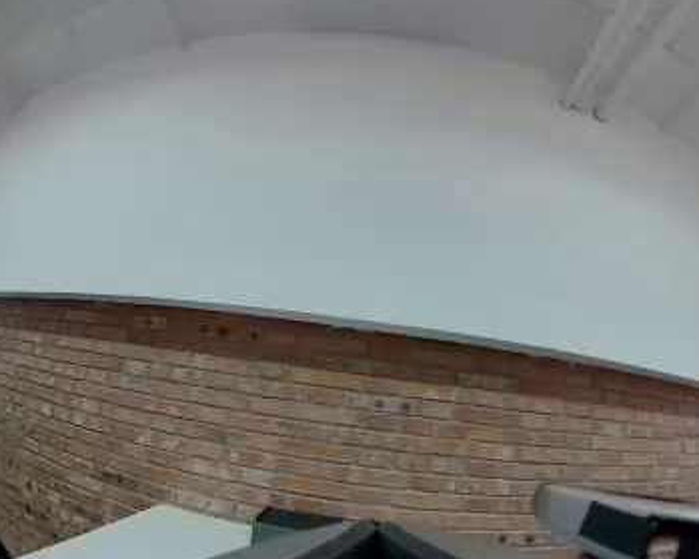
[request] What depth would a depth sensor at the camera report for the table seen at (125, 551) (centimeters)? Format: JSON
[reply] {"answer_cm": 43.0}
[request] What is the depth value of the spot at (423, 103) (centimeters)? Format: JSON
[reply] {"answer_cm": 130.6}
[request] depth check: the spot at (591, 327) vs the spot at (359, 551), which is farther
Format: JSON
[reply] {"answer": "spot at (591, 327)"}
[request] What's the distance to the spot at (555, 279) from the camera position (centimeters)? Format: JSON
[reply] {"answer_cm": 92.3}
[request] What's the depth to the spot at (599, 319) (centimeters)? Format: JSON
[reply] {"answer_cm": 86.0}
[request] Tell me how far into the scene the spot at (385, 461) sits, measured from the camera. Use centimeters. Format: JSON
[reply] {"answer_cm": 81.6}
